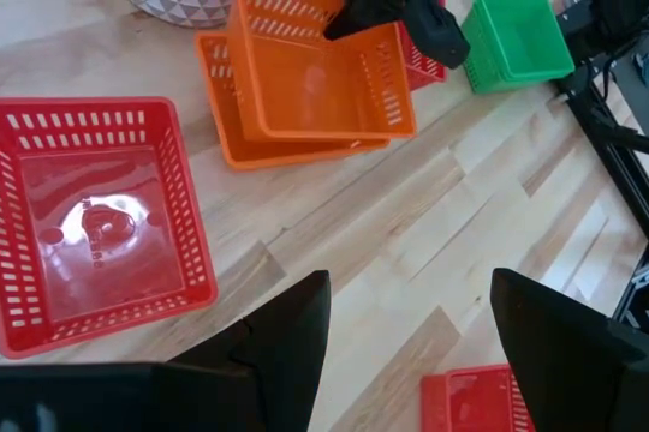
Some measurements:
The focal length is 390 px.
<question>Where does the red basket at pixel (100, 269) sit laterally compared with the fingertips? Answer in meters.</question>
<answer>0.212 m left, roughly.</answer>
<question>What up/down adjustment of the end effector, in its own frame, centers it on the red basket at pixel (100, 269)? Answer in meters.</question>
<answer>The gripper's vertical error to the red basket at pixel (100, 269), expressed in its own frame, is 0.075 m down.</answer>
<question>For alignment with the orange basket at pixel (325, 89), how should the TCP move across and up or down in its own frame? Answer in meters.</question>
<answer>Move the gripper 0.062 m left and 0.046 m up.</answer>
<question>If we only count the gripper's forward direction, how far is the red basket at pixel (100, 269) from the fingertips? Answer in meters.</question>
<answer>0.157 m along the approach axis.</answer>
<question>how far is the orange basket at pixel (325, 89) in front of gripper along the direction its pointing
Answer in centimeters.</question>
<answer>31.7 cm along the approach axis.</answer>
